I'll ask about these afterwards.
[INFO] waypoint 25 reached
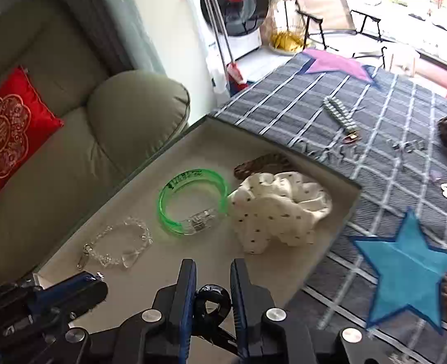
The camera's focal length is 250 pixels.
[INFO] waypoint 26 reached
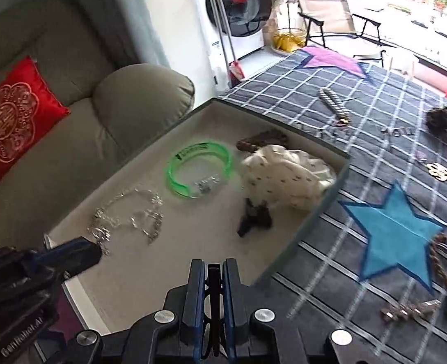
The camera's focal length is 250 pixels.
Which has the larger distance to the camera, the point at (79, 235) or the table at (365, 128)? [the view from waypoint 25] The table at (365, 128), it's more distant.
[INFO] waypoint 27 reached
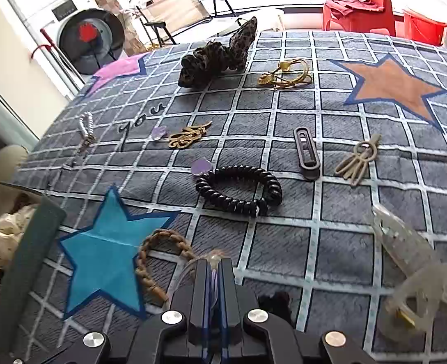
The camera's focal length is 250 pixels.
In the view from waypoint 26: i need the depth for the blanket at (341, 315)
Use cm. The camera is 17.2 cm from the blanket at (341, 315).
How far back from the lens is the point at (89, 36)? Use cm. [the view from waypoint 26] Its depth is about 84.6 cm.
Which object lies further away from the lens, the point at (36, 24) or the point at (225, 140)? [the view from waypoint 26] It would be the point at (36, 24).
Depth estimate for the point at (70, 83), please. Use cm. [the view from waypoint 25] Looks like 81.6 cm.
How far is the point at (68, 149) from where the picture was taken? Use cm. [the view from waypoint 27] Its depth is about 31.7 cm.
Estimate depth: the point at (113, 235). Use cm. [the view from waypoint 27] Estimated at 19.7 cm.
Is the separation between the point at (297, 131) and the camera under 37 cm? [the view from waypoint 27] Yes.
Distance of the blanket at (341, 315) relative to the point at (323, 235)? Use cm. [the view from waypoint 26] Around 7.8 cm.
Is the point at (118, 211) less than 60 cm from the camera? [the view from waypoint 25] Yes.
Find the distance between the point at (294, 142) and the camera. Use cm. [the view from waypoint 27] Depth: 20.5 cm.
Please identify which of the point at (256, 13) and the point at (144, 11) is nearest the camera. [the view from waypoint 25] I'd say the point at (144, 11).
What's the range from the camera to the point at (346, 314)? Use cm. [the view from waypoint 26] It's about 17.1 cm away.
